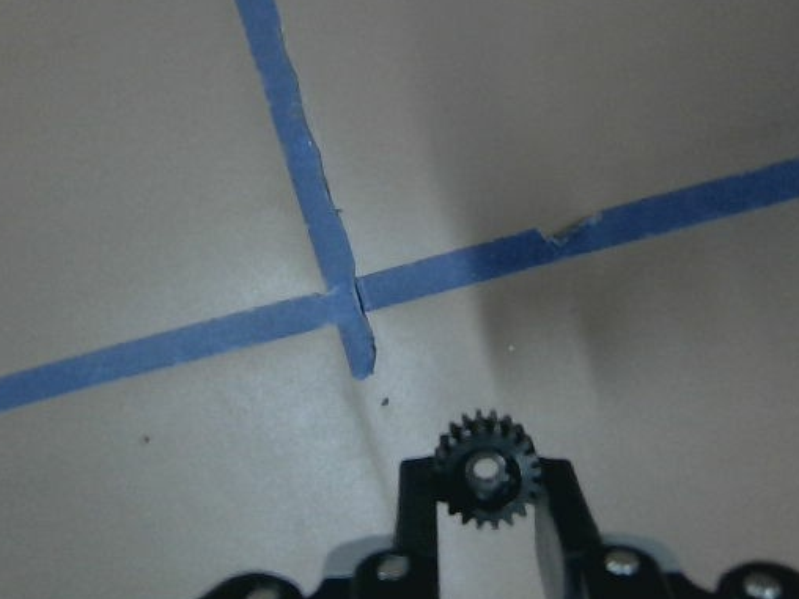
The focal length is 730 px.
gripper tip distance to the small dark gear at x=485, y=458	17 mm
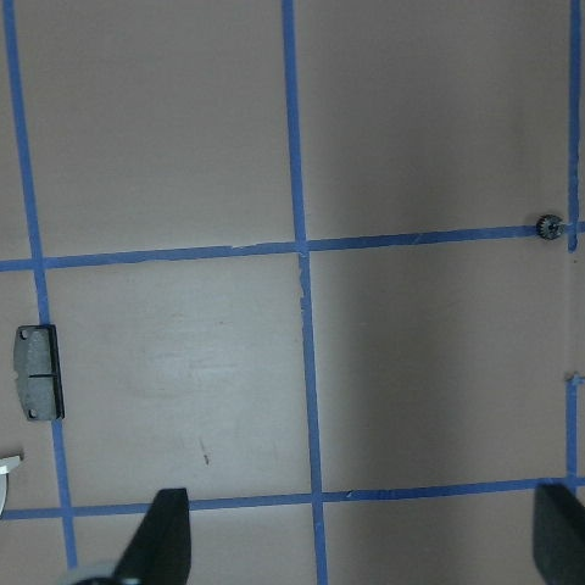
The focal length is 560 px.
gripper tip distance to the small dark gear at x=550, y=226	359 mm
